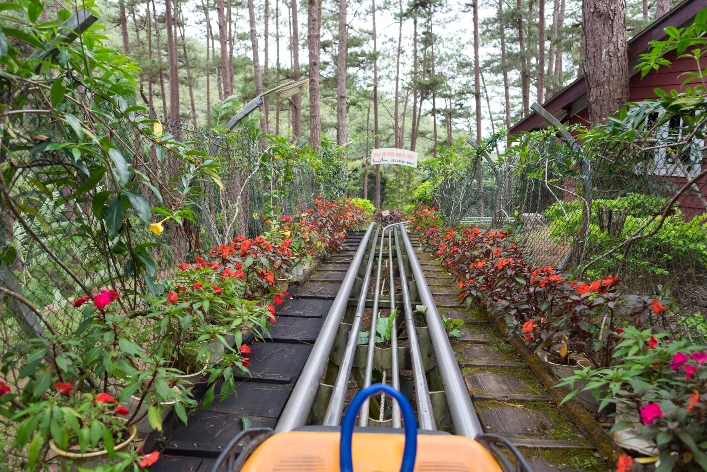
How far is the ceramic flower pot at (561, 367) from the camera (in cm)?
219.5
